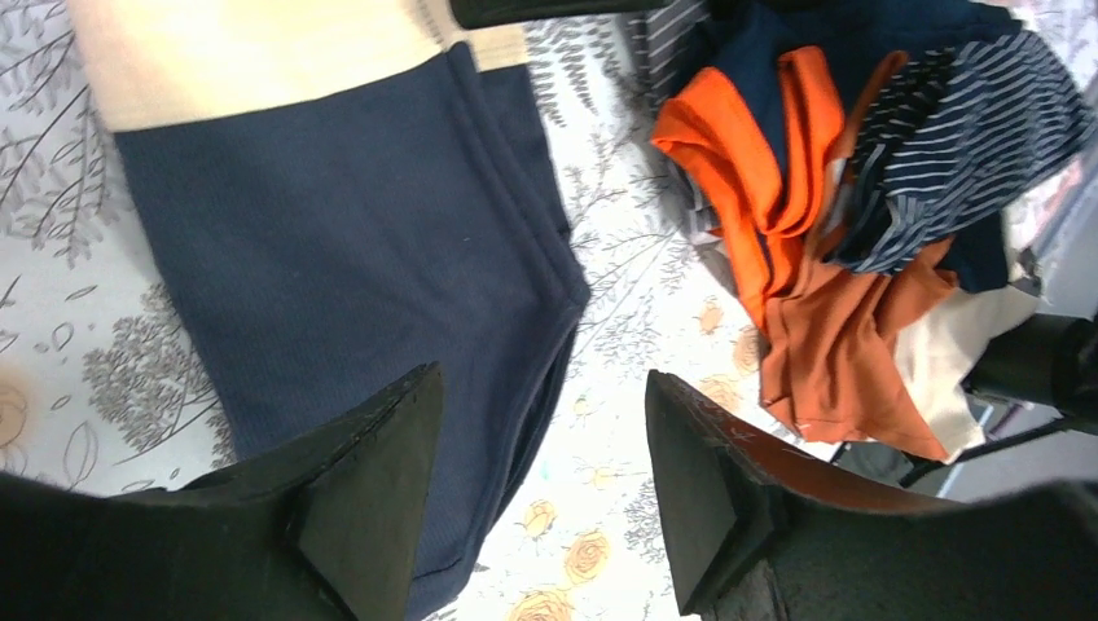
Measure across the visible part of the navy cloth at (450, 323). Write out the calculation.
Actual span ≈ 14.3 cm
Endpoints: (218, 390), (586, 285)
Span in pixels = sqrt((586 - 218)^2 + (390 - 285)^2) = 383 px
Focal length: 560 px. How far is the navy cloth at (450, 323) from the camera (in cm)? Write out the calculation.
Depth = focal length * actual span / span in pixels = 560 * 14.3 / 383 = 20.9 cm
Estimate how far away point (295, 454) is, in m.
0.085
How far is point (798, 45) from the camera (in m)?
0.254
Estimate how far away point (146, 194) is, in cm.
17.5
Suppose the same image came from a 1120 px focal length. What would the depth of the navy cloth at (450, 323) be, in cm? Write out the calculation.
Depth = focal length * actual span / span in pixels = 1120 * 14.3 / 383 = 41.8 cm
